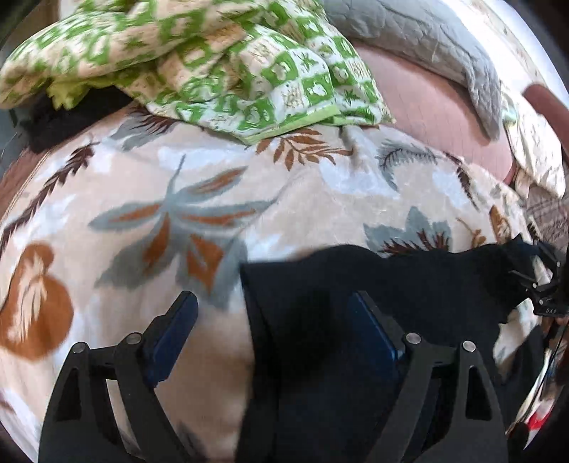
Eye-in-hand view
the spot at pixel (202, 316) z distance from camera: 130 mm
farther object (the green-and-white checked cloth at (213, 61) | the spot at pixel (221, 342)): The green-and-white checked cloth at (213, 61)
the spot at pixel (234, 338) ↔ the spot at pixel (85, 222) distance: 172 mm
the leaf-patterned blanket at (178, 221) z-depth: 166 mm
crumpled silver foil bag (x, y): Crumpled silver foil bag not found
